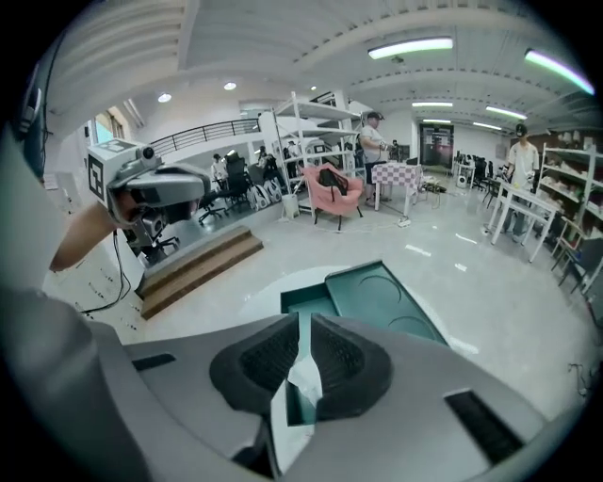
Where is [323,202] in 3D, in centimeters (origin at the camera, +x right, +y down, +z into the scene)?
(29.3, -56.8, 203.9)

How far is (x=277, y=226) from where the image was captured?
8.449 feet

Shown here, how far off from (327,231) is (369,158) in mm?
1647

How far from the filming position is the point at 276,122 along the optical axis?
7.047 ft

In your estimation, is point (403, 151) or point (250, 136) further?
point (250, 136)

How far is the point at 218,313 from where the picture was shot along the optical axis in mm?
1169

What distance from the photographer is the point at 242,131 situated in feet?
20.395

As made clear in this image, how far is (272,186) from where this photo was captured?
2770mm

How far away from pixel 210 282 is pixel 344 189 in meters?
2.356

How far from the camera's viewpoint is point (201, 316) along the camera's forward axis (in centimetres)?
114.3

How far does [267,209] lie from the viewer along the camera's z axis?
8.556 ft

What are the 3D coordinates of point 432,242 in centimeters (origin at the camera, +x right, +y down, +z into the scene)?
(166.2, 1.2, 146.2)

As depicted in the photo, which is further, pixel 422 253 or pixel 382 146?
pixel 382 146

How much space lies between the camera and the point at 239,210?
2823 millimetres

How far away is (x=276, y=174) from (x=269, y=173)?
10.38 inches

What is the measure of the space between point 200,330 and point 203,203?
103.18 inches

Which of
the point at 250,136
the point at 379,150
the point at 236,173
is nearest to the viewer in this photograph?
the point at 379,150
